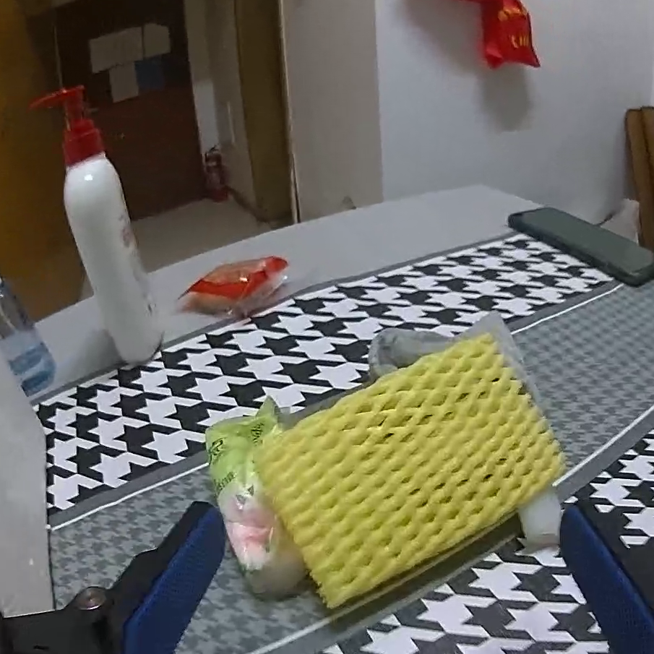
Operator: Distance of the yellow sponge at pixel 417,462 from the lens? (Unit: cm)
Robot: 15.9 centimetres
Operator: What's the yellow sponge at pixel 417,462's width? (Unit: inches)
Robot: 2.7 inches
